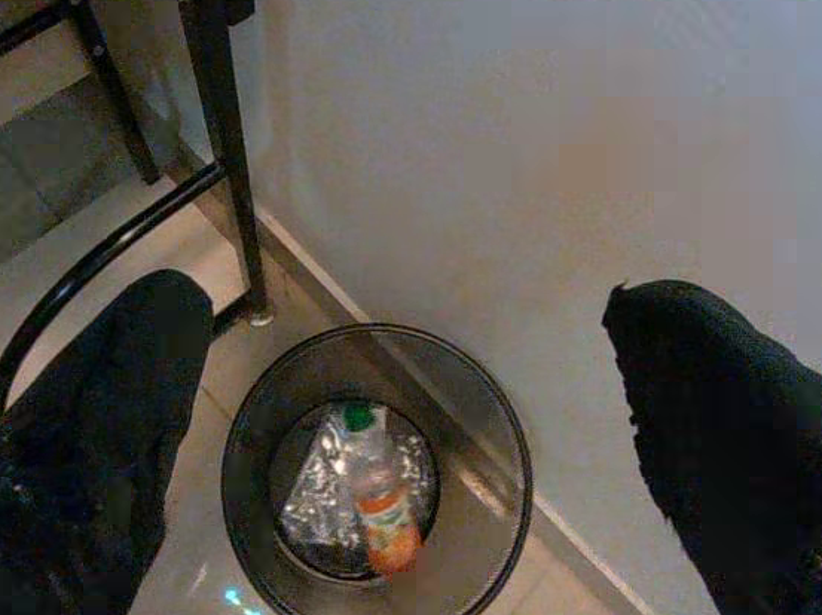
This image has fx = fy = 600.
The real-world width of the bottle is close to 56 mm.
End to end, the bottle spans about 181 mm.
